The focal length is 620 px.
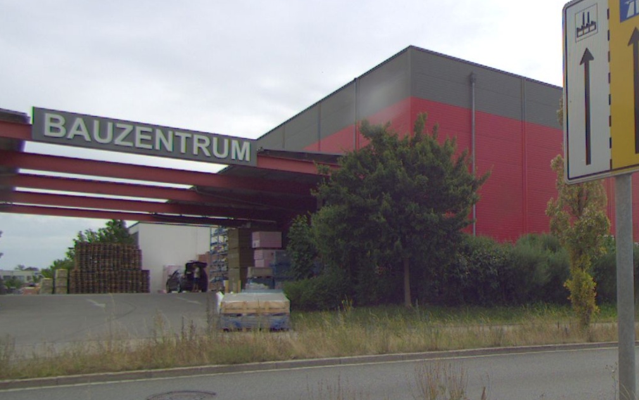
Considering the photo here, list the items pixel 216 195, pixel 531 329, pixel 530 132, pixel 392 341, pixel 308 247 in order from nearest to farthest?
pixel 392 341, pixel 531 329, pixel 308 247, pixel 530 132, pixel 216 195

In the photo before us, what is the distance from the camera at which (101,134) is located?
77.6 ft

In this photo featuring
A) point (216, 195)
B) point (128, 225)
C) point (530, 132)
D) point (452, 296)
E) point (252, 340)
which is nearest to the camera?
point (252, 340)

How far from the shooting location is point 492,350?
1061cm

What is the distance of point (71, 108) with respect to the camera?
76.8 feet

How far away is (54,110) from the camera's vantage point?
2316 centimetres

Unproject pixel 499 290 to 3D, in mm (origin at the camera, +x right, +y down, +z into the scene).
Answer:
(6541, 3117, 21831)

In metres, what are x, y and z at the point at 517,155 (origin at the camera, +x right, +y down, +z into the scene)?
(10.40, -2.32, 31.88)

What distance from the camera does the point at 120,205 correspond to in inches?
1528

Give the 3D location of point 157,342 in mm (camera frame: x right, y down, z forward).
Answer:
(-2417, 2107, 9978)

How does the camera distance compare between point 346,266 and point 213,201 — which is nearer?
point 346,266

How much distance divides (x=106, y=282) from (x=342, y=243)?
41.5m

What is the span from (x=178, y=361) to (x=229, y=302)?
7.25 metres

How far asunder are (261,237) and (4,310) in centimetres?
1518

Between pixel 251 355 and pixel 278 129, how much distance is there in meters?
34.6

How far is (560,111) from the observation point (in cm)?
537

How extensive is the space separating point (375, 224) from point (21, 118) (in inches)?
479

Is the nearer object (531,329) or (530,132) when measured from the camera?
(531,329)

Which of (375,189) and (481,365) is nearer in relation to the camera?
(481,365)

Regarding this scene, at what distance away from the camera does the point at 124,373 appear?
8889 millimetres

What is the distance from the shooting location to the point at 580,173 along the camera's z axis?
5.13m

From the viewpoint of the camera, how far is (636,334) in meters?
11.9

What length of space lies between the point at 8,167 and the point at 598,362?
2906cm
